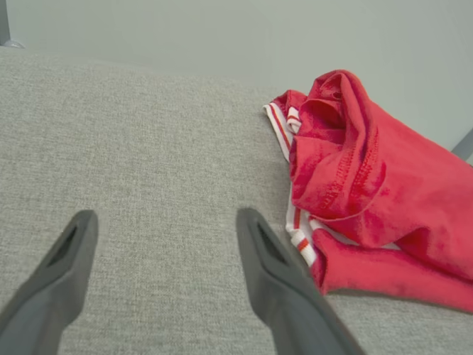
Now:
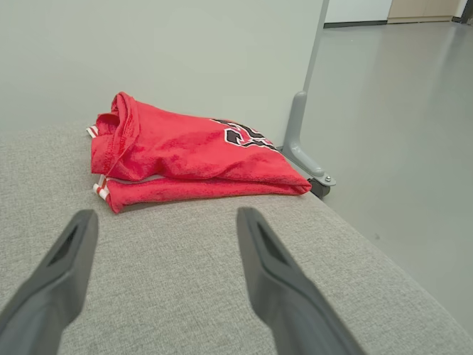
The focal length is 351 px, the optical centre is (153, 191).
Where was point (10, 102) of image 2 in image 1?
[143, 21]
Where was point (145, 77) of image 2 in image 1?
[314, 39]
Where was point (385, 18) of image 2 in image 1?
out of view
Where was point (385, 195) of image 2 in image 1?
out of view
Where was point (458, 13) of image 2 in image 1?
out of view
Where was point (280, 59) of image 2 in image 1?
out of view
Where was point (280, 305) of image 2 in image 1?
on the gripper
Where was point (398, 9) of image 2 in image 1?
out of view
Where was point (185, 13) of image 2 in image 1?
out of view
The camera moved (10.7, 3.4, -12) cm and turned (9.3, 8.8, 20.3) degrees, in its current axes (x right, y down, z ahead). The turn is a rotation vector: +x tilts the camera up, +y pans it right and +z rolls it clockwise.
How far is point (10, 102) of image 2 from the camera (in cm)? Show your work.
Same point in image 1: (143, 21)
Lens distortion: small
Without the rotation = (143, 21) rotated by (-9.3, -8.8, -20.3) degrees = (44, 105)
Disparity in x = 44 - 10 = 34 px
Pixels from centre = 44 - 153 = -109 px
Depth = (focal length × move right - pixels from centre × move ahead) / disparity = (351 × 10.7 - (-109) × (-12)) / 34 = (3755.7 - 1308) / 34 = 2447.7 / 34 = 72.0 cm
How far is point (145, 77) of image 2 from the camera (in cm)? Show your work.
Same point in image 1: (314, 39)
Lens distortion: small
Without the rotation = (314, 39) rotated by (-9.3, -8.8, -20.3) degrees = (200, 75)
Disparity in x = 200 - 145 = 55 px
Pixels from centre = 200 - 153 = 47 px
Depth = (focal length × move right - pixels from centre × move ahead) / disparity = (351 × 10.7 - 47 × (-12)) / 55 = (3755.7 - (-564)) / 55 = 4319.7 / 55 = 78.5 cm
